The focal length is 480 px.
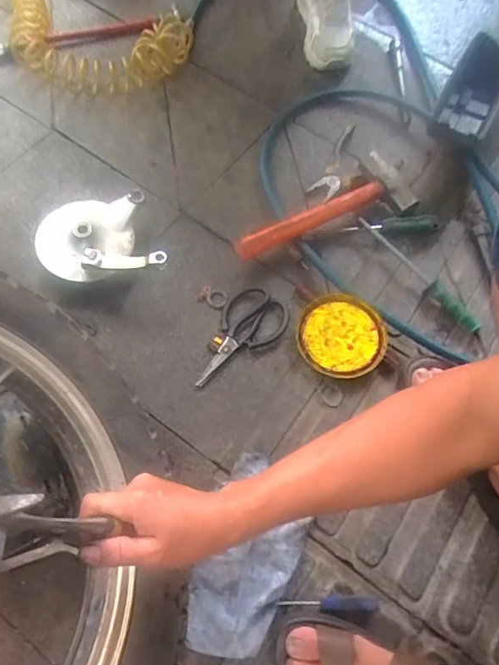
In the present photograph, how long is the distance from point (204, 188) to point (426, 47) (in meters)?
0.554

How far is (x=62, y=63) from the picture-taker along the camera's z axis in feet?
2.740

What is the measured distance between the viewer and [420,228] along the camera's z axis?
0.810 m

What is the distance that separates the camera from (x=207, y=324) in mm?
712

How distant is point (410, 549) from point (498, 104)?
788mm

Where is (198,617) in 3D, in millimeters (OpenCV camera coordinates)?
(-60, 327, 540)

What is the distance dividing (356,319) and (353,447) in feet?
1.130

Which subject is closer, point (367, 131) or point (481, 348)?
point (481, 348)

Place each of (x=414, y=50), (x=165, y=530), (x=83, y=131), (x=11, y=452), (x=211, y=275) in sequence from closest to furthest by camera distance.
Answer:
(x=165, y=530) < (x=11, y=452) < (x=211, y=275) < (x=83, y=131) < (x=414, y=50)

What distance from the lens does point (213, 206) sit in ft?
2.648

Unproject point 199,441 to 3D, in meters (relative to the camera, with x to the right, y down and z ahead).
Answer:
(-0.069, 0.147, 0.639)

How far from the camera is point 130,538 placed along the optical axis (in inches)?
15.30

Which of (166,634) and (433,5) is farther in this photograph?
(433,5)

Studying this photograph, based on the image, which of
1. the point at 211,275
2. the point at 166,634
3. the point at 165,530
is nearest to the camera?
the point at 165,530

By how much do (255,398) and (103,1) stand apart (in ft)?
2.903

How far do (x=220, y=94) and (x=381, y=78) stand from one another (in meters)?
0.307

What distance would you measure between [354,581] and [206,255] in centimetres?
49.9

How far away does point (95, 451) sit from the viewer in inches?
20.62

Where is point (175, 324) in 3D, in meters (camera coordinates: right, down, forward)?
(-0.113, -0.013, 0.710)

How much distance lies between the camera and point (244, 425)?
25.68 inches

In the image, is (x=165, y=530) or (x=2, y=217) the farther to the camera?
(x=2, y=217)

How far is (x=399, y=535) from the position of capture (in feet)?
2.010

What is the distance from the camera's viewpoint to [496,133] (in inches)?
36.65
